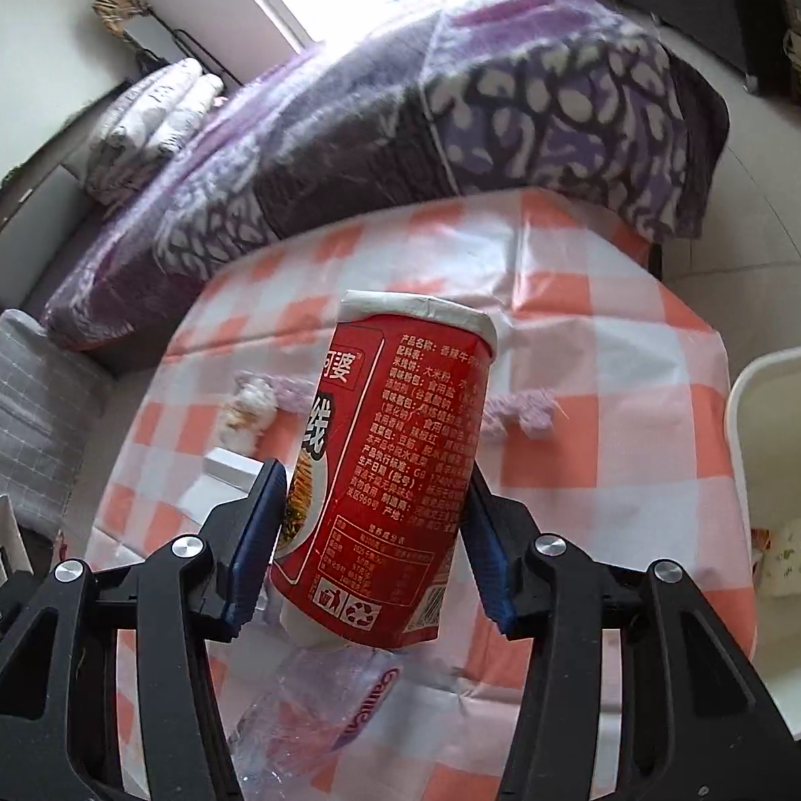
### How much is the width of the red can? [millimetres]
about 43 mm

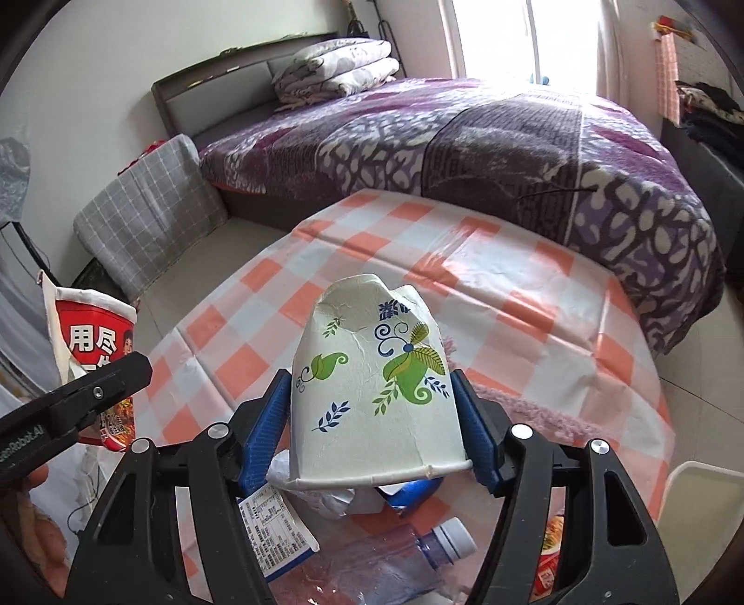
### How much is the width of the dented white paper cup? [millimetres]
about 56 mm

